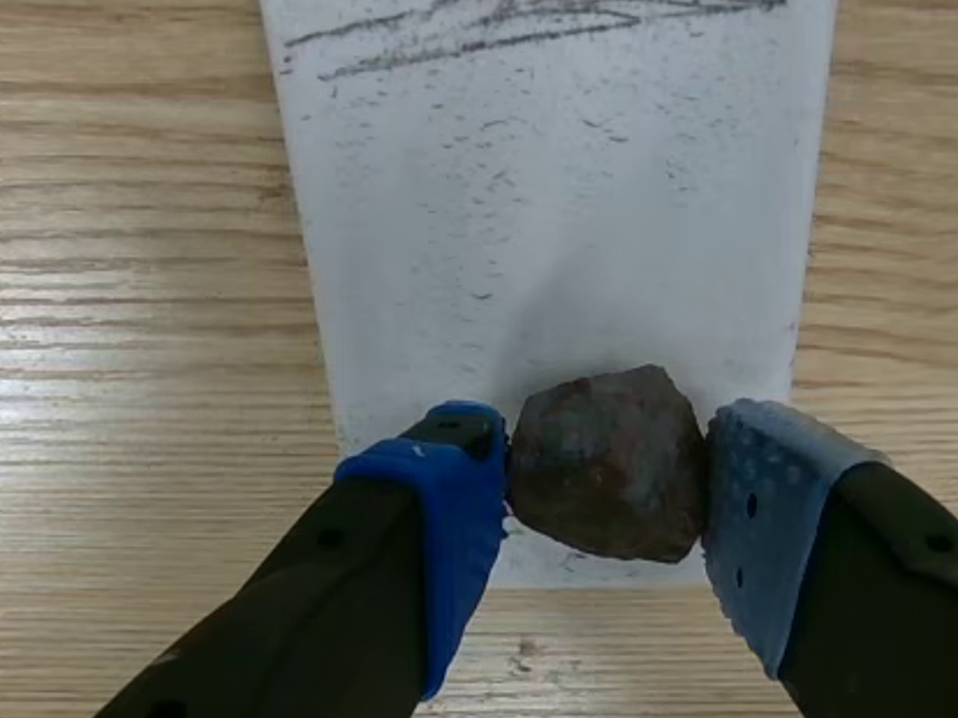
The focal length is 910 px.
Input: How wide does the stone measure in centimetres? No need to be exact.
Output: 3
